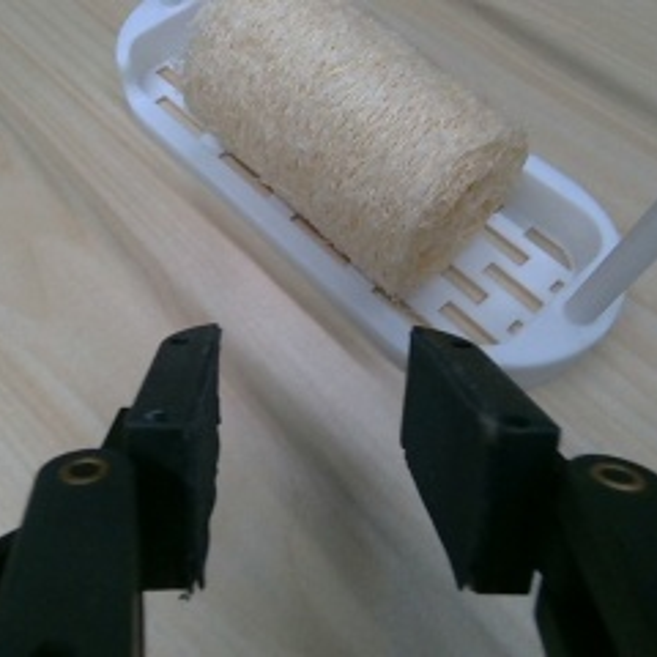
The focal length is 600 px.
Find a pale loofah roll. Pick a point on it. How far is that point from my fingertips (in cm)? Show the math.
Where the fingertips would meet: at (300, 363), depth ≈ 11.2 cm
Pale loofah roll: at (381, 149), depth ≈ 13.1 cm
Ahead = object depth − fingertip depth = 13.1 − 11.2 = 1.9 cm
Right of the fingertips ≈ 1.9 cm
Down from the fingertips ≈ -4.6 cm
Total distance = √(ahead² + right² + down²) = √(1.9² + 1.9² + (-4.6)²) = 5.3 cm
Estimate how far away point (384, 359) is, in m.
0.15
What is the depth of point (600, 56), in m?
0.20
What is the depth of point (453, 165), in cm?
12.5
